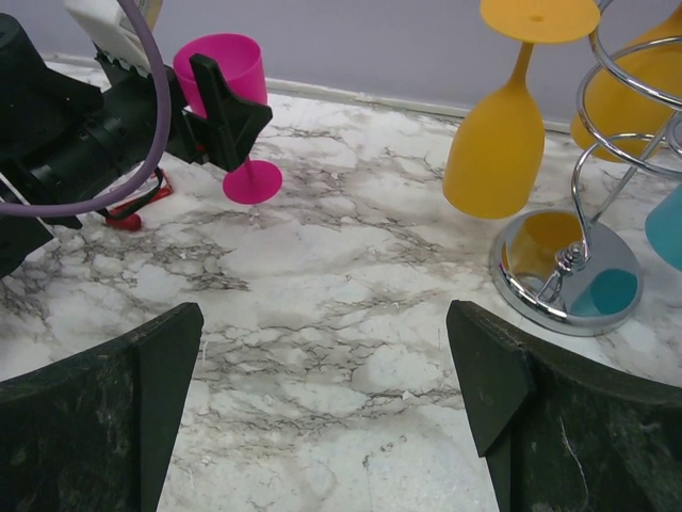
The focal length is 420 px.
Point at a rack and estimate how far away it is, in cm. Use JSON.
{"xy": [573, 283], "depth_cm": 41.1}
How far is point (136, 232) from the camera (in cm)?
48.3
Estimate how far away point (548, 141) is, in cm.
55.6
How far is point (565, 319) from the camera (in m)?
0.394
